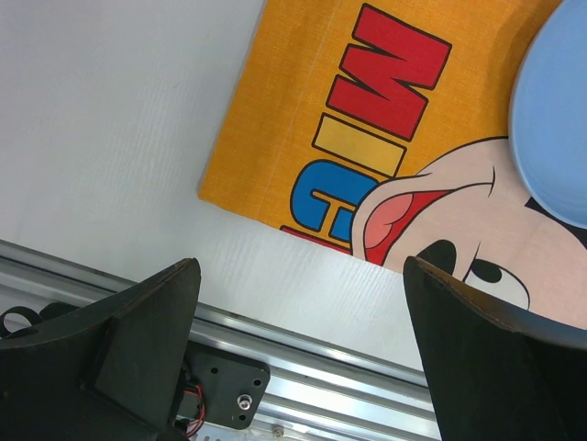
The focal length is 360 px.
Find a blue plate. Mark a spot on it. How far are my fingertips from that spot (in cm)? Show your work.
Where the fingertips would meet: at (300, 267), depth ≈ 14.9 cm
Blue plate: at (548, 100), depth ≈ 27.8 cm
Ahead = object depth - fingertip depth = 27.8 - 14.9 = 12.9 cm
Right of the fingertips ≈ 19.6 cm
Down from the fingertips ≈ -11.4 cm
Straight-line distance = √(ahead² + right² + down²) = √(12.9² + 19.6² + (-11.4)²) = 26.1 cm
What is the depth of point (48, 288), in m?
0.287
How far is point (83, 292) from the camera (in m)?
0.293
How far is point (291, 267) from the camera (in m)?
0.304
